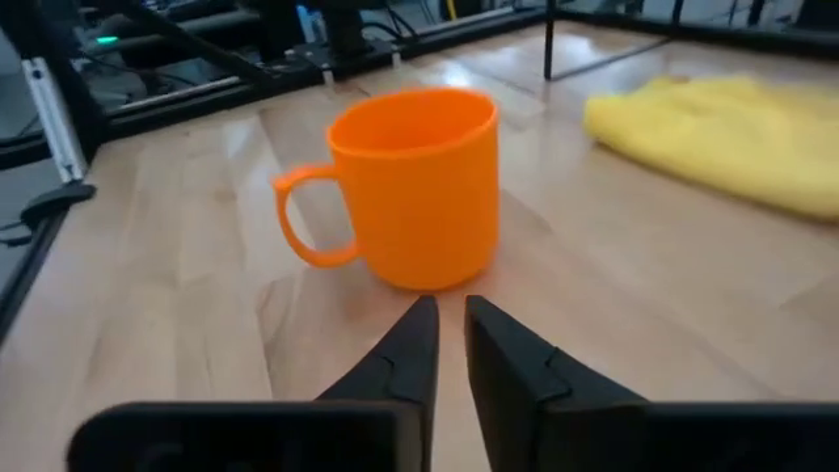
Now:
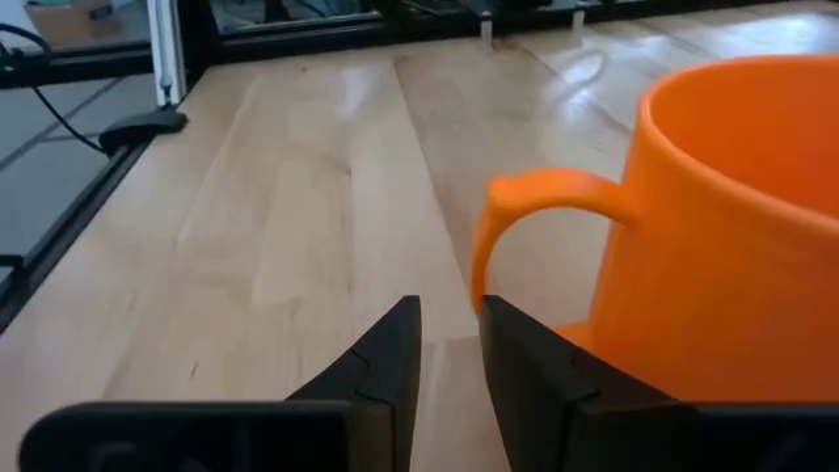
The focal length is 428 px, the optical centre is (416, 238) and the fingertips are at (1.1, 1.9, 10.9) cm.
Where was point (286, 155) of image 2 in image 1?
[184, 199]
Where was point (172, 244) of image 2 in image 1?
[111, 270]
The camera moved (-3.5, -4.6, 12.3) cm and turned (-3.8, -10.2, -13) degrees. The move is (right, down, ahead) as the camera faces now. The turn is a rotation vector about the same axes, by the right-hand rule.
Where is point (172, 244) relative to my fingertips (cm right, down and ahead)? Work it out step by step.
Match in image 1: (111, 270)
Lens distortion: small
Without the rotation = (111, 270) rotated by (3.8, 10.2, 13) degrees = (216, 185)
Parallax in y = 185 - 244 = -59 px
Pixels from centre = 185 - 238 = -53 px
Depth = (focal length · move down - pixels from centre · move ahead) / parallax = (428 · (-4.6) - (-53) · 12.3) / (-59) = (-1968.8 - (-651.9)) / (-59) = -1316.9 / (-59) = 22.3 cm
Right of the camera = (x - centre x) · depth / focal length = (172 - 416) · 22.3 / 428 = -12.7 cm
Down from the camera = (y - centre y) · depth / focal length = (244 - 238) · 22.3 / 428 = 0.3 cm
Offset = (right, down, depth) - fingertips = (-12.7, 0.3, 22.3) - (1.1, 1.9, 10.9) = (-13.8, -1.6, 11.4) cm
Between the fingers? no
